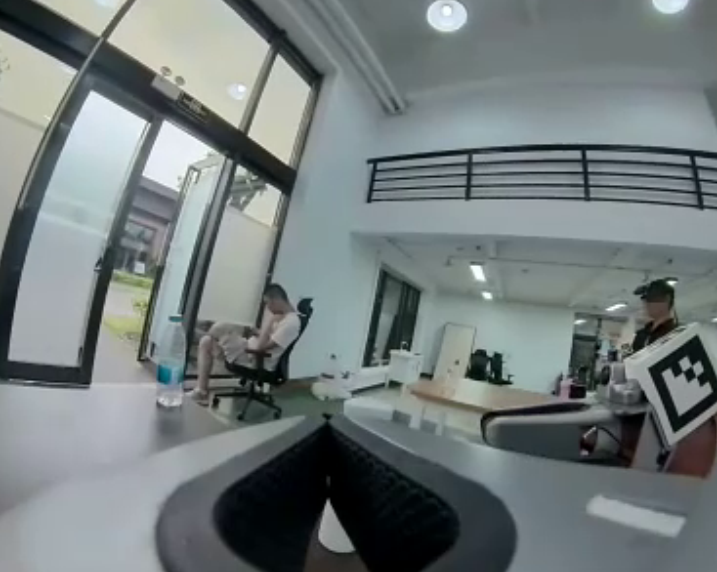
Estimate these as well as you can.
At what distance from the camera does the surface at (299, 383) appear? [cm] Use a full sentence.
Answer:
The camera is separated from the surface at (299, 383) by 365.1 centimetres.
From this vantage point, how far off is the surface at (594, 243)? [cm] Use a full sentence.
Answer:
The distance between the lens and the surface at (594, 243) is 288.0 centimetres.
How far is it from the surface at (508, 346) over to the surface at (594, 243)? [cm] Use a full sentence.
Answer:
The direct distance between the surface at (508, 346) and the surface at (594, 243) works out to 438.6 centimetres.
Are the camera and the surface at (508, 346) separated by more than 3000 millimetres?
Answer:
Yes.
